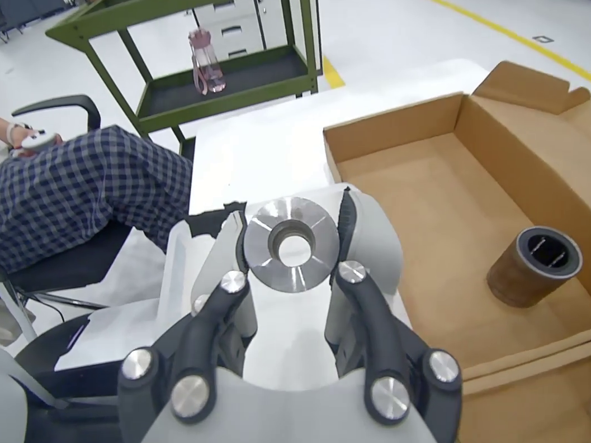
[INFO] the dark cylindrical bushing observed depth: 226 mm
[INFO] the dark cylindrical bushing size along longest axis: 83 mm
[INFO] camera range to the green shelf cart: 1051 mm
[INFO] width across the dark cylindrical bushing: 55 mm
